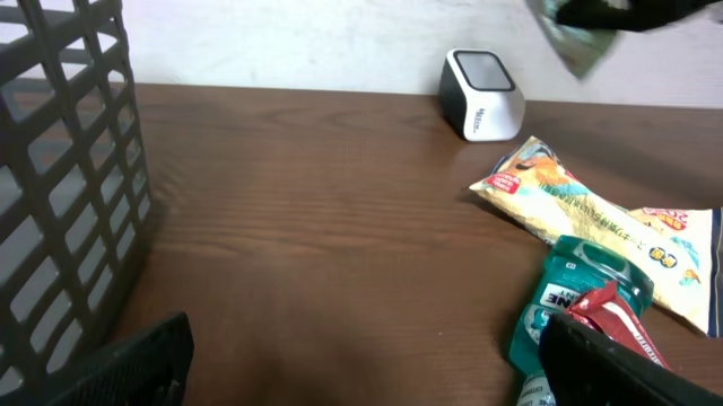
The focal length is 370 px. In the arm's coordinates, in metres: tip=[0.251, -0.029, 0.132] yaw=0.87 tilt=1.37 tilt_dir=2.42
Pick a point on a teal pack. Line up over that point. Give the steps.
Teal pack: pixel (583, 264)
Spot straight below the gripper: below the image
Gap right in the image ≈ 0.181 m
Gap up in the image ≈ 0.139 m
Image right, in the arm's axes = (cos(yaw), sin(yaw)) = (cos(0.87), sin(0.87)) = (0.645, 0.764)
Image up, in the arm's axes = (-sin(yaw), cos(yaw)) = (-0.764, 0.645)
Move = gap right × image right + gap up × image up = 0.181 × (0.645, 0.764) + 0.139 × (-0.764, 0.645) = (0.011, 0.228) m
New position = tip + move = (0.251, -0.029) + (0.011, 0.228) = (0.262, 0.199) m
Length of the move = √(0.011² + 0.228²) = 0.228 m
Lined up already (within 0.02 m)? 0.228 ≥ 0.02, so no
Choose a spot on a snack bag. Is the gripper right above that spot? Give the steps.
Snack bag: pixel (531, 186)
Spot straight below the gripper: below the image
Gap right in the image ≈ 0.167 m
Gap up in the image ≈ 0.224 m
Image right, in the arm's axes = (cos(yaw), sin(yaw)) = (cos(0.87), sin(0.87)) = (0.645, 0.764)
Image up, in the arm's axes = (-sin(yaw), cos(yaw)) = (-0.764, 0.645)
Move = gap right × image right + gap up × image up = 0.167 × (0.645, 0.764) + 0.224 × (-0.764, 0.645) = (-0.063, 0.272) m
New position = tip + move = (0.251, -0.029) + (-0.063, 0.272) = (0.188, 0.243) m
Length of the move = √((-0.063)² + 0.272²) = 0.279 m
Lined up (within 0.02 m)? 0.279 ≥ 0.02, so no
